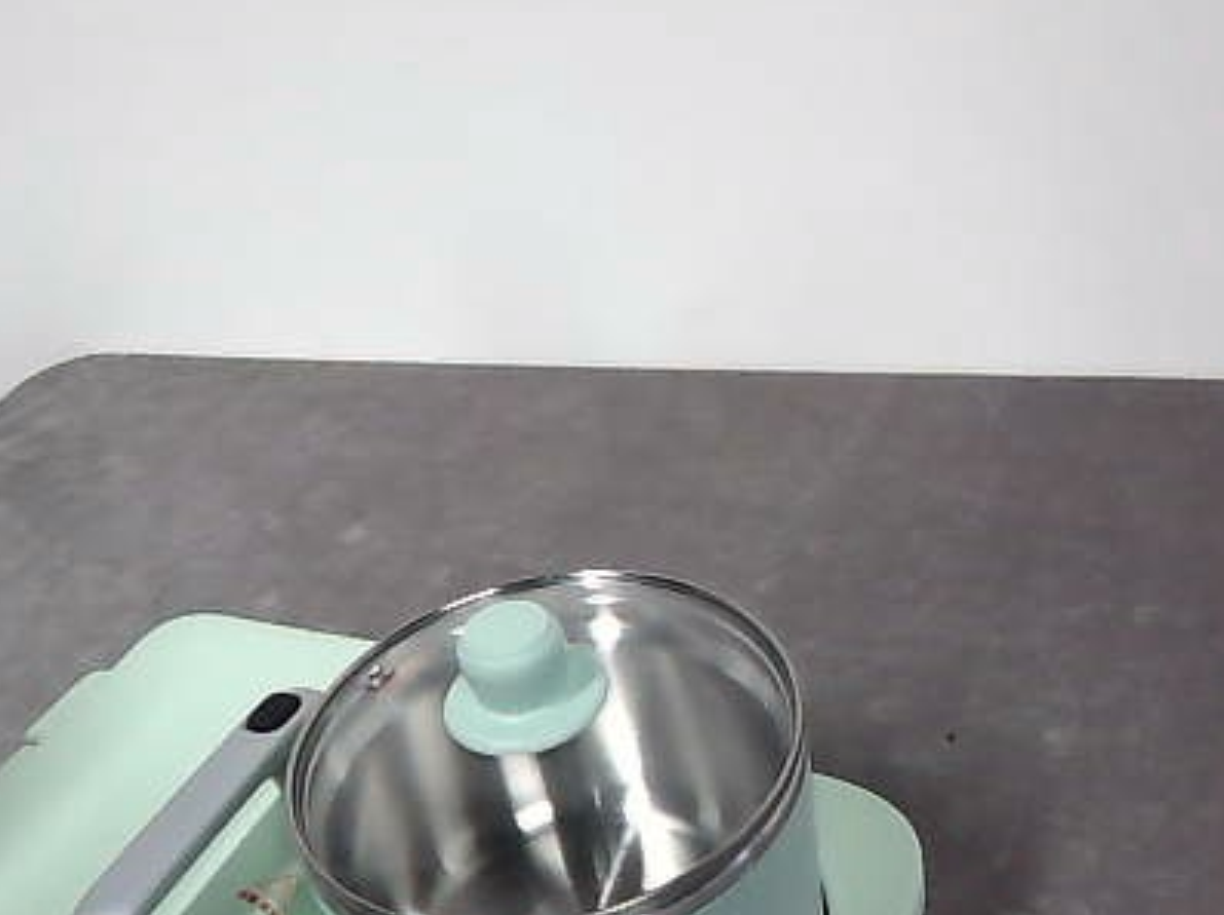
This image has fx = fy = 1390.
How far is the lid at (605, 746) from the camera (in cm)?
40.5
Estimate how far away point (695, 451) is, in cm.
79.4
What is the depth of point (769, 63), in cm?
73.7
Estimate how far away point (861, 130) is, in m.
0.736
